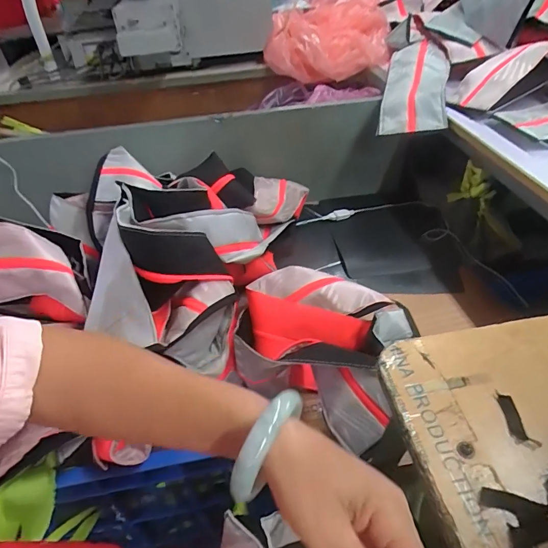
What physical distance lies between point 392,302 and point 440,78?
1.775 feet

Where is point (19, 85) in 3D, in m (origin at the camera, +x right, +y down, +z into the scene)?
(-0.725, -0.535, 1.150)

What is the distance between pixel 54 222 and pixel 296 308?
0.505m

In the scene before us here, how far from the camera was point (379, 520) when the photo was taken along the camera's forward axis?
21.5 cm

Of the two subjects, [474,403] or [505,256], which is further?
[505,256]

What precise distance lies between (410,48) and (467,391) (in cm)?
94.0

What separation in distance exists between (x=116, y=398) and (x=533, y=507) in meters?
0.304

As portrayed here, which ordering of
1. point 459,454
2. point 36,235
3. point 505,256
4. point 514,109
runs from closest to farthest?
point 459,454
point 36,235
point 514,109
point 505,256

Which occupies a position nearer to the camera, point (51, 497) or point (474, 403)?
point (474, 403)

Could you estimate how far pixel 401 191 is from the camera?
3.409ft

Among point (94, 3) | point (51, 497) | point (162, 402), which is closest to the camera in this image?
point (162, 402)

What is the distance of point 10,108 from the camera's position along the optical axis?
46.52 inches

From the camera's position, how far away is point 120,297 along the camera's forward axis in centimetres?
54.1

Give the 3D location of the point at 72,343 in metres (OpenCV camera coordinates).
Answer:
(-0.150, 0.052, 0.301)

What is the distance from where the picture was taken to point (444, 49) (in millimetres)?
973

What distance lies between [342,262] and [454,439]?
0.563 m

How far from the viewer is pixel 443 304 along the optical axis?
0.779 meters

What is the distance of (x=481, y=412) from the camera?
1.106ft

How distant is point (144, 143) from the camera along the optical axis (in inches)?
33.91

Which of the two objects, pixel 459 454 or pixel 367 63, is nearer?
pixel 459 454

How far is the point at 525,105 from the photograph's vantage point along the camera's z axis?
78.5 cm

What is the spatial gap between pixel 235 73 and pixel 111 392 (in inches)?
42.30

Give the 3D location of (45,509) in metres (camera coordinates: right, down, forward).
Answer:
(-0.311, 0.320, 0.549)
